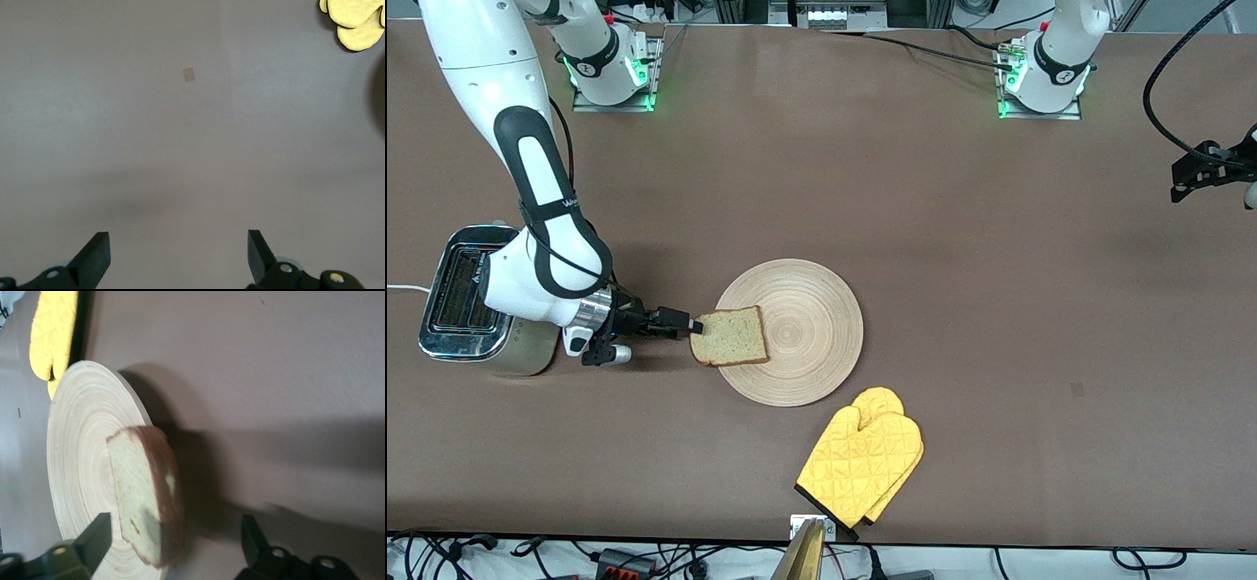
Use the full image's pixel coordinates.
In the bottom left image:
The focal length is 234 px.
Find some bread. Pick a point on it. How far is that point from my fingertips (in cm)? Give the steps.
Where the fingertips would meet: at (178, 521), depth: about 16.4 cm
Bread: at (147, 492), depth: about 16.1 cm
Forward = object depth - fingertip depth = 16.1 - 16.4 = -0.3 cm
Right of the fingertips: about -2.1 cm
Down from the fingertips: about -2.1 cm
Total distance = sqrt(forward^2 + right^2 + down^2) = sqrt((-0.3)^2 + (-2.1)^2 + (-2.1)^2) = 3.0 cm
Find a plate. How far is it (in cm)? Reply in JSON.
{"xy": [75, 453], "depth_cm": 36.9}
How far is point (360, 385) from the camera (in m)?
0.132
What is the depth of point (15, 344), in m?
0.652
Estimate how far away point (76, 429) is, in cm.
35.4
